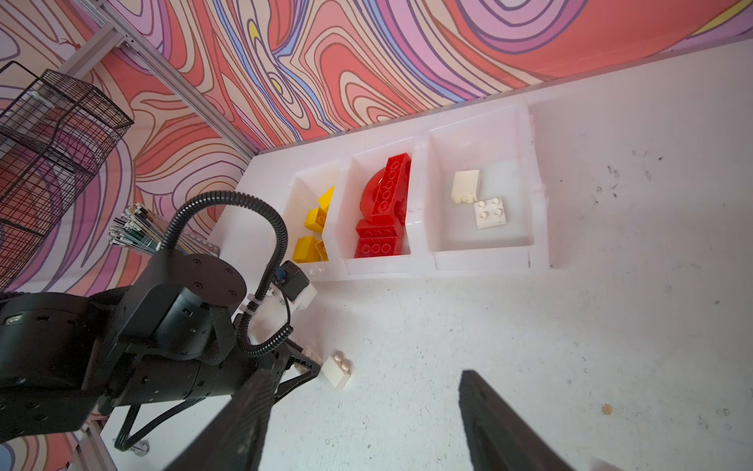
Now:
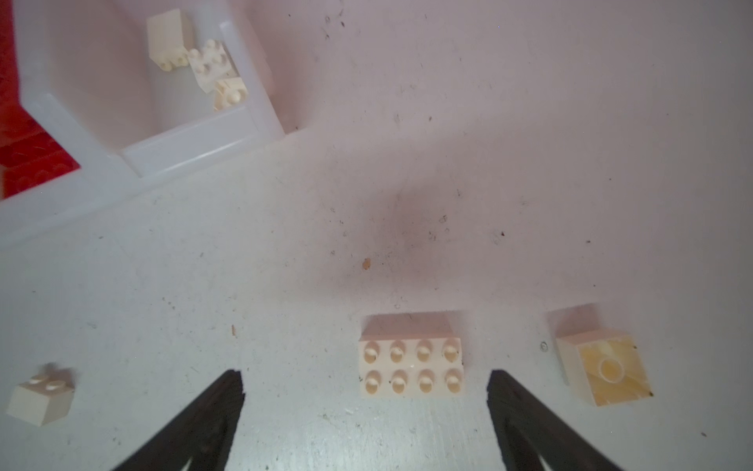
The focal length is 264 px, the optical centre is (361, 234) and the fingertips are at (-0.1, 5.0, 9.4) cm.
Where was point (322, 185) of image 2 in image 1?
[569, 320]
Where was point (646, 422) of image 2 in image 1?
out of view
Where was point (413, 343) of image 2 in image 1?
out of view
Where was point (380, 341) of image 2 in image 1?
out of view
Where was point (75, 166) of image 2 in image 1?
[405, 251]
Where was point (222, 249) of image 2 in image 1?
[468, 333]
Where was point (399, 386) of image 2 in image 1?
out of view
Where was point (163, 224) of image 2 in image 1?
[429, 297]
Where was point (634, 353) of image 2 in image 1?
out of view
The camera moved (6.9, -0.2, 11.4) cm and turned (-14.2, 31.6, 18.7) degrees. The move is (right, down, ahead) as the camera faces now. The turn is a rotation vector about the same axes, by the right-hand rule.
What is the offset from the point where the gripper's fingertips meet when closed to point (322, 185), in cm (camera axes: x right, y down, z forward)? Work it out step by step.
In image 1: (569, 320)
Lens distortion: small
Without the rotation = (569, 320) rotated by (14.2, -31.6, -18.7) degrees = (394, 207)
Shift in x = 394 − 322 = 72 px
Pixels from centre = 394 − 361 = 33 px
Depth = (focal length × move right − pixels from centre × move ahead) ÷ shift = (264 × 6.9 − 33 × 11.4) ÷ 72 = (1821.6 − 376.2) ÷ 72 = 1445.4 ÷ 72 = 20.1 cm
Right of the camera ≈ -2.9 cm
Down from the camera ≈ -3.5 cm
Offset = (right, down, depth) − fingertips = (-2.9, -3.5, 20.1) − (-0.1, 5.0, 9.4) = (-2.8, -8.5, 10.7) cm
Would closing now pinch that exact spot? no
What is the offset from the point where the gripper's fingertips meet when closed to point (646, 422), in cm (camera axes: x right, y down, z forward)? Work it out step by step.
In image 1: out of view, so can't triangulate
Estimated depth ≈ 15.9 cm
Right of the camera ≈ 17.3 cm
Down from the camera ≈ 10.6 cm
Offset = (right, down, depth) − fingertips = (17.3, 10.6, 15.9) − (-0.1, 5.0, 9.4) = (17.4, 5.6, 6.5) cm
Would closing now pinch that exact spot? no
